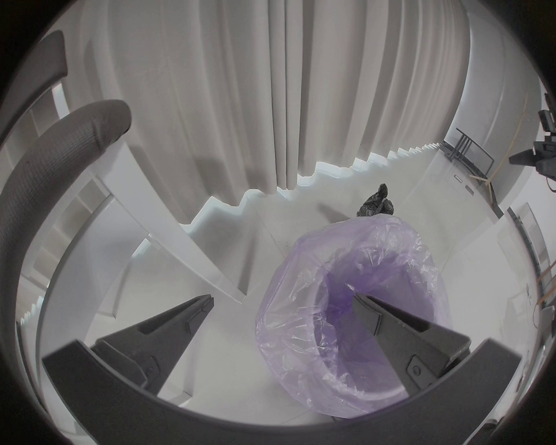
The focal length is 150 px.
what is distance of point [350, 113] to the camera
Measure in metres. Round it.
around 0.50 m

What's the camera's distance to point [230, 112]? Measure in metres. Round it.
around 0.36 m

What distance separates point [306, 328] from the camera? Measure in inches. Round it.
around 6 in

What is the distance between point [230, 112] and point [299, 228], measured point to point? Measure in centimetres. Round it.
around 43 cm

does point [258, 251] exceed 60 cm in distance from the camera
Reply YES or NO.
NO

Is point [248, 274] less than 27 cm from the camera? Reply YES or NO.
NO

